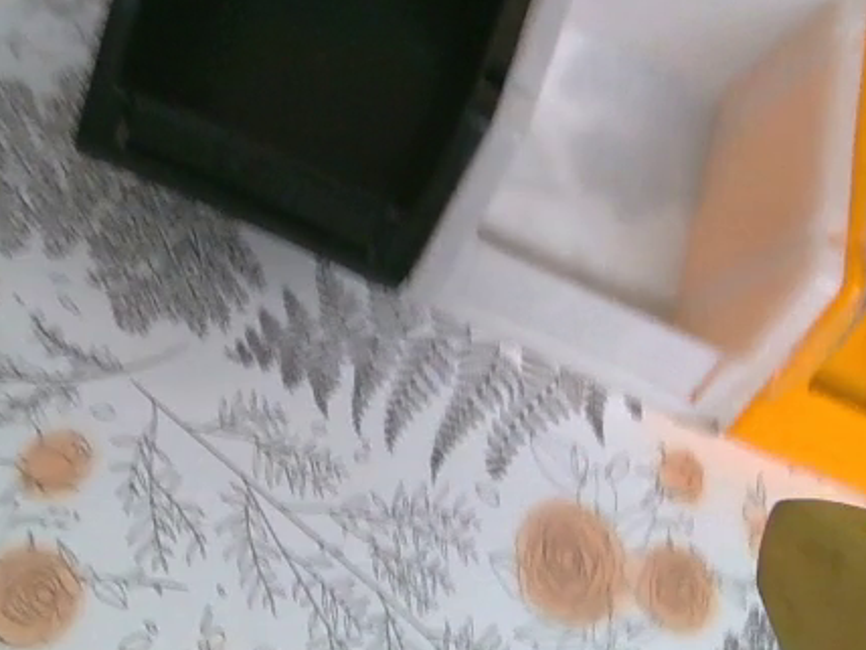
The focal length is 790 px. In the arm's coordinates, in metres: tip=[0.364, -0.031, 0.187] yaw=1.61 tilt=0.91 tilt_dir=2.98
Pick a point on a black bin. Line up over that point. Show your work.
Black bin: at (316, 17)
Going straight down, the gripper lands at: (234, 586)
Error right in the image ≈ 0.023 m
Error up in the image ≈ 0.222 m
Image right, in the arm's axes = (cos(yaw), sin(yaw)) = (cos(1.61), sin(1.61)) = (-0.039, 0.999)
Image up, in the arm's axes = (-sin(yaw), cos(yaw)) = (-0.999, -0.039)
Move = error right × image right + error up × image up = 0.023 × (-0.039, 0.999) + 0.222 × (-0.999, -0.039) = (-0.223, 0.014) m
New position = tip + move = (0.364, -0.031) + (-0.223, 0.014) = (0.141, -0.017) m
Distance to move = √((-0.223)² + 0.014²) = 0.223 m
Lined up before the move (within 0.02 m)? 0.223 ≥ 0.02, so no
